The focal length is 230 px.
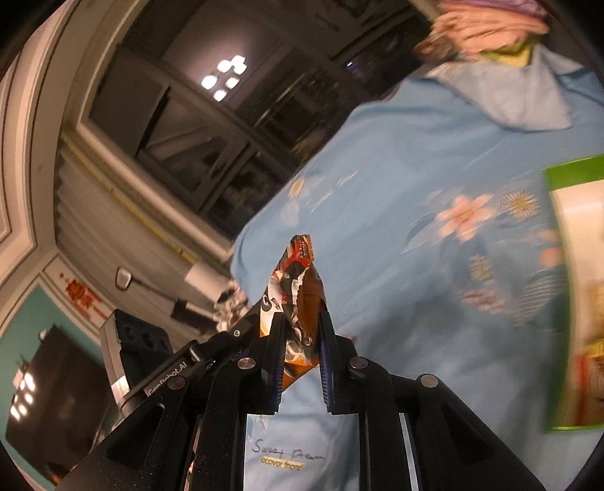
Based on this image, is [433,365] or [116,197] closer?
[433,365]

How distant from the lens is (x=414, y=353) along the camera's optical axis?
0.25 metres

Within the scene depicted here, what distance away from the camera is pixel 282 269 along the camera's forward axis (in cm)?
13.3

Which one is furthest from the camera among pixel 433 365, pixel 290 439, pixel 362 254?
pixel 362 254

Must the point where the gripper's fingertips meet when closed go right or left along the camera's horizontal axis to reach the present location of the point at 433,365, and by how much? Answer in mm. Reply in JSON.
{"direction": "right", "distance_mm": 151}

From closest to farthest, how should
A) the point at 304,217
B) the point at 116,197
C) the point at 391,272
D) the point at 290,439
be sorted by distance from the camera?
the point at 290,439 < the point at 391,272 < the point at 304,217 < the point at 116,197

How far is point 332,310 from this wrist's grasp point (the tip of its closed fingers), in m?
0.33

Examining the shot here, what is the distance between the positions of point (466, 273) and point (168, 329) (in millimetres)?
2365

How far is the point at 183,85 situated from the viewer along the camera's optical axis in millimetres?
913

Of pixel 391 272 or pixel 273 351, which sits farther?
pixel 391 272

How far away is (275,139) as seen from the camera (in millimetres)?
1137

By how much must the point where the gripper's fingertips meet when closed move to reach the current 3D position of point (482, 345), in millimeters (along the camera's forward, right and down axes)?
(47, 191, 56)

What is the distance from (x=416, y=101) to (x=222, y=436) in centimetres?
61.3

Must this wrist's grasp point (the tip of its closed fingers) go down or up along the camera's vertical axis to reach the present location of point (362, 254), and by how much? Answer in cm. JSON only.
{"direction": "up", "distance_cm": 4.2}

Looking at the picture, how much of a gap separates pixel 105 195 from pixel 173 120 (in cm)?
69.2

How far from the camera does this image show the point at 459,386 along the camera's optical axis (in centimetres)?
17.0

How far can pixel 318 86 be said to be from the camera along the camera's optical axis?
941 mm

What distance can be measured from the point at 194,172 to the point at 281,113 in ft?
2.06

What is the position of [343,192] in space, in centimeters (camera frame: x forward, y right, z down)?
(57.2, 11.2, -16.6)

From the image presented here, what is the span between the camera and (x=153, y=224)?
124.5 centimetres

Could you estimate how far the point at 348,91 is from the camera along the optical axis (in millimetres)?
927

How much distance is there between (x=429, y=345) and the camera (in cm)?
23.6

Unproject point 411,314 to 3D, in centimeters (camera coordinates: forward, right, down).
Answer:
(29.1, 15.5, 8.0)

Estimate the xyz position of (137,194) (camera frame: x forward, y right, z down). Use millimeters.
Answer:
(1224, -1067, -415)

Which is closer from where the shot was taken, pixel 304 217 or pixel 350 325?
pixel 350 325

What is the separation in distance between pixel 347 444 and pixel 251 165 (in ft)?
4.21

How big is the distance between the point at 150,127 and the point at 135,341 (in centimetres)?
152.5
